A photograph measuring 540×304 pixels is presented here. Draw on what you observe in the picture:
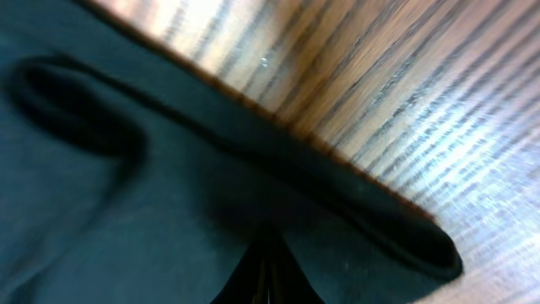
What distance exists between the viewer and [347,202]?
88 mm

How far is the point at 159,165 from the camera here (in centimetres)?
9.0

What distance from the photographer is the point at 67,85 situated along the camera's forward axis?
81mm

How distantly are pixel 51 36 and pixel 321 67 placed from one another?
7.5 cm

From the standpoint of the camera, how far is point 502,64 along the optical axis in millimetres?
66

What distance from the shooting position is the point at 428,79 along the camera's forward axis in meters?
0.069

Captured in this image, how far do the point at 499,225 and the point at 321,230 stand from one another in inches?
2.19

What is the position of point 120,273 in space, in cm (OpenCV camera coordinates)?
(-6.3, 5.2, 11.6)

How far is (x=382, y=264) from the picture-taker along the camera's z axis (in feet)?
0.316

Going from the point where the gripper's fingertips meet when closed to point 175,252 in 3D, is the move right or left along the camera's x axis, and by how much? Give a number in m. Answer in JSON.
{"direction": "left", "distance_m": 0.036}

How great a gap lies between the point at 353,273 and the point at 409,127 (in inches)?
2.24

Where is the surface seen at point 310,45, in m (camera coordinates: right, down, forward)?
(0.011, -0.027, 0.070)

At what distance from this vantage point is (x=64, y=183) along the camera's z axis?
0.320 ft

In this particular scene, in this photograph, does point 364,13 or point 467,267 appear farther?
point 467,267

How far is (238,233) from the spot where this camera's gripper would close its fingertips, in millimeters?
12

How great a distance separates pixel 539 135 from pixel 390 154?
3.7cm

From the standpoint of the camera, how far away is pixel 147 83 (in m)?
0.079

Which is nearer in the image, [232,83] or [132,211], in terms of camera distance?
[232,83]

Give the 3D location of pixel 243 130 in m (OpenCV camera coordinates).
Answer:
(-0.007, -0.006, 0.082)

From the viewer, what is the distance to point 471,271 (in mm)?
96

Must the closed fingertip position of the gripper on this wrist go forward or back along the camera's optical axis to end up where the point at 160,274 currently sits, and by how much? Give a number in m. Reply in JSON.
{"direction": "forward", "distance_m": 0.018}

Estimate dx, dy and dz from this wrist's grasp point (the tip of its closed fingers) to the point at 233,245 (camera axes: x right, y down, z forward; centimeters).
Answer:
(-1.2, 0.0, 0.6)

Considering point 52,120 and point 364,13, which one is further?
point 52,120
